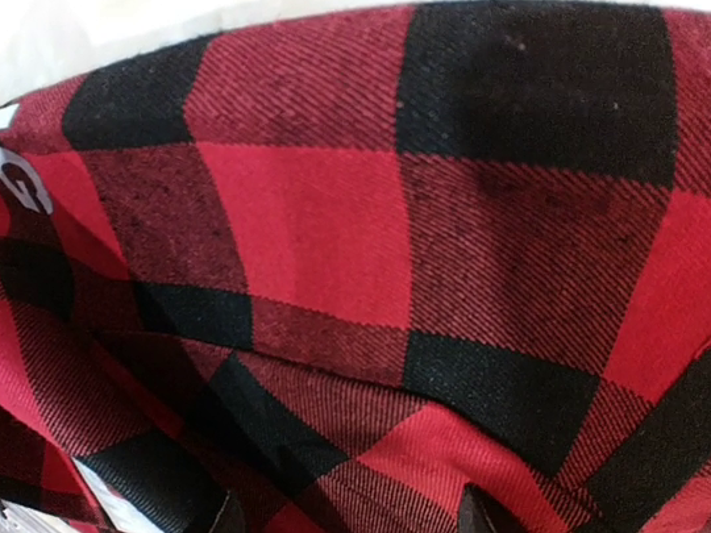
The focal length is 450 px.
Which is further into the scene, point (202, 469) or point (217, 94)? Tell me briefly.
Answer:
Point (202, 469).
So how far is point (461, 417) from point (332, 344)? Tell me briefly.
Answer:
Estimated: 3.1cm.
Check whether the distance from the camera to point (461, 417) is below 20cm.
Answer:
yes
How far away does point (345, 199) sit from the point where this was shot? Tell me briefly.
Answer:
Looks like 7.1cm.
